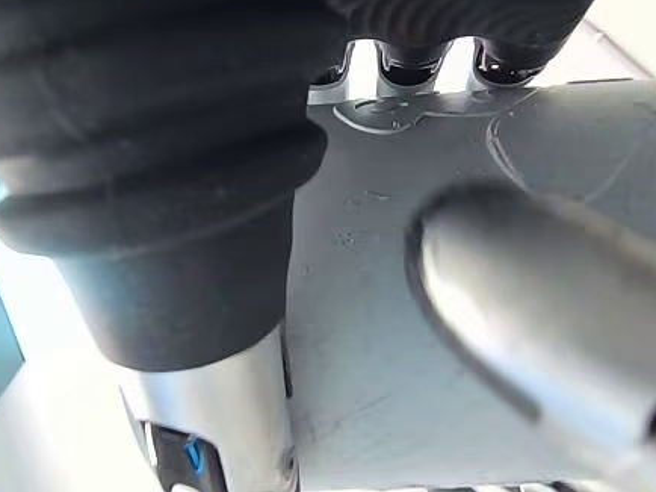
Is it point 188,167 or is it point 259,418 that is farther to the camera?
point 259,418

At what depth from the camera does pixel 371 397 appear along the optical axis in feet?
0.29

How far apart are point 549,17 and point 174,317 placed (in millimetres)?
78

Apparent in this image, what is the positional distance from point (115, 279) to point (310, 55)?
3.8cm

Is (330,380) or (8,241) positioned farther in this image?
(330,380)

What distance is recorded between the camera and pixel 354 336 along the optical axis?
0.293 ft

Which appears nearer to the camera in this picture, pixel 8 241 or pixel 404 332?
pixel 8 241

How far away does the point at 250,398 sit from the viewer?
0.236ft

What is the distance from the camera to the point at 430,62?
0.323ft

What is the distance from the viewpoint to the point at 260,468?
3.01 inches

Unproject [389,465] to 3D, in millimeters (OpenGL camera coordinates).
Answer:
(12, -44, -92)

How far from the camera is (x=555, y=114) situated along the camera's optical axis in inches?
4.14

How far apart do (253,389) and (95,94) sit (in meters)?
0.05

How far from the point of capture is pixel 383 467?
0.09 metres

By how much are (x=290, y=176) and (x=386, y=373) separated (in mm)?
47

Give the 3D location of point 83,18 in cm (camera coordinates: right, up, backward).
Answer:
(-2.4, 2.3, -4.5)

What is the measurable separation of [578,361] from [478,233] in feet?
0.09

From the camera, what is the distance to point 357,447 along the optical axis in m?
0.09

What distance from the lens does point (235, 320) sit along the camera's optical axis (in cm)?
6.7

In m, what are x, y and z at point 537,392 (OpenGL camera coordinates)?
(0.034, -0.024, -0.078)
